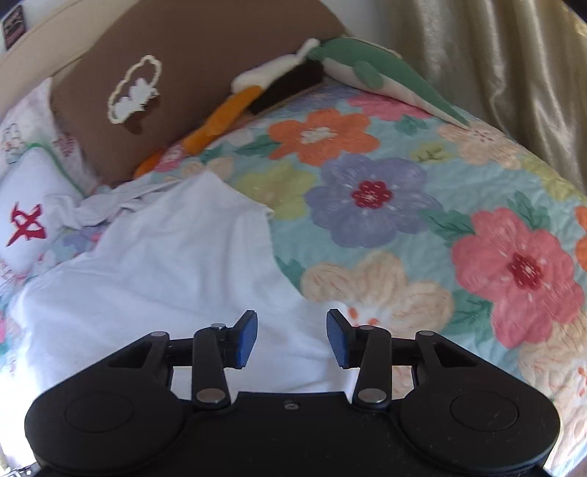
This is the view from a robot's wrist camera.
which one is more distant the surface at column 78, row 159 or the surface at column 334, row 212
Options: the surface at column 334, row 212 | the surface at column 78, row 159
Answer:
the surface at column 78, row 159
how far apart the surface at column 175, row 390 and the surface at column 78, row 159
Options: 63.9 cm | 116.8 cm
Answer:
63.9 cm
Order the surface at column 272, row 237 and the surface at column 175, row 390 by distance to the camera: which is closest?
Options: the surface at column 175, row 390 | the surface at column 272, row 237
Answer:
the surface at column 175, row 390
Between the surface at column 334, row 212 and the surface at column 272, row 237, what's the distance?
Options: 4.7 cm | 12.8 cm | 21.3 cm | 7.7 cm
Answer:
7.7 cm
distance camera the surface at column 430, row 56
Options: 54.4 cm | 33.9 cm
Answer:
54.4 cm
